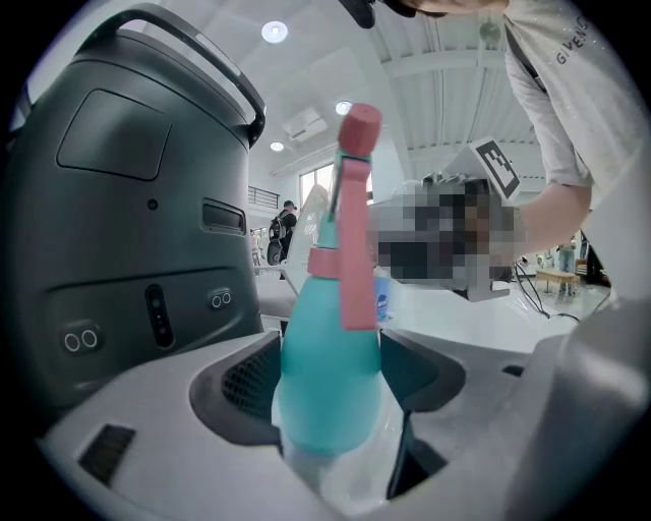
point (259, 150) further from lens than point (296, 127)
yes
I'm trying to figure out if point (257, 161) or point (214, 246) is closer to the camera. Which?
point (214, 246)
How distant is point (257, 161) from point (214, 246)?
681 centimetres
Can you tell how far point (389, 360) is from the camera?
7 centimetres
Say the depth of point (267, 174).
577 centimetres
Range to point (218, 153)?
24 centimetres
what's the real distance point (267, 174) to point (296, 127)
234 centimetres
